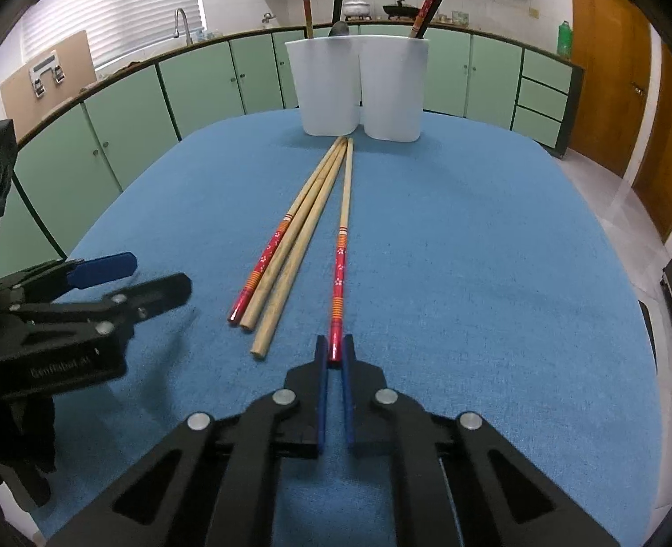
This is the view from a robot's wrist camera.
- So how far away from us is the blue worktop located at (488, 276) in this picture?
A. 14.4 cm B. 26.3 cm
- A
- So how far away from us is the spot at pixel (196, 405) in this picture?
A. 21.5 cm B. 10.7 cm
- B
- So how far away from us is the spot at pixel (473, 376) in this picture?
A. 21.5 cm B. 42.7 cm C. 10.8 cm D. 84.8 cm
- C
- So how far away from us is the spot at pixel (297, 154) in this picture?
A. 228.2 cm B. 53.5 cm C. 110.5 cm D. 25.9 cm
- D
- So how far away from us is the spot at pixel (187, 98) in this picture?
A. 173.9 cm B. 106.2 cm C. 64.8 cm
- B
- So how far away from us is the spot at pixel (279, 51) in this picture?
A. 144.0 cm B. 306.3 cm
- A
